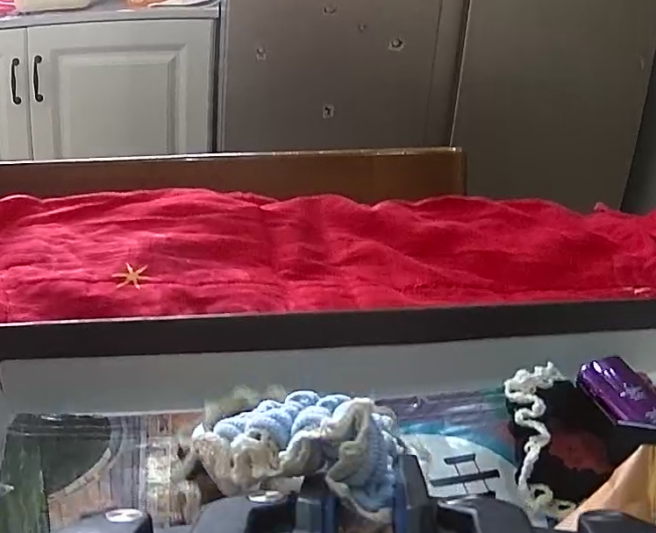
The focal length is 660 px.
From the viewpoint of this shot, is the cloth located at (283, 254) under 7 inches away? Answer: No.
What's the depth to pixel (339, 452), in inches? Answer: Around 5 inches.
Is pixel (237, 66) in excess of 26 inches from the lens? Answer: Yes.
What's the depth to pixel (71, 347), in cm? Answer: Around 22 centimetres.
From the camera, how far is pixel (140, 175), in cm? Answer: Around 52 centimetres.
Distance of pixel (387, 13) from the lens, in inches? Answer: Around 46 inches.
